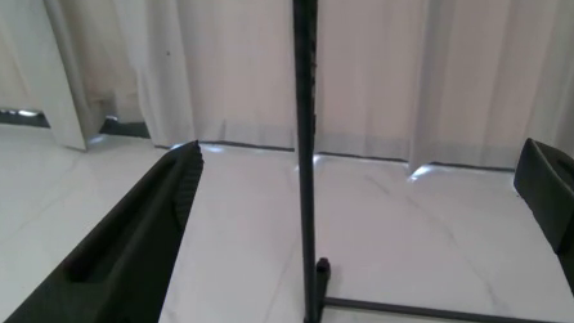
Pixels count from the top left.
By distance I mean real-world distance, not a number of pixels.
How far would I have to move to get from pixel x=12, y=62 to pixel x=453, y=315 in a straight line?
1772 millimeters.
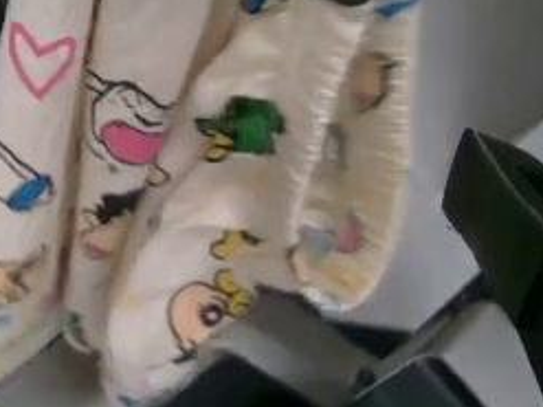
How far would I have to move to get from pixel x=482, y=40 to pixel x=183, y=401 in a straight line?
881 millimeters.
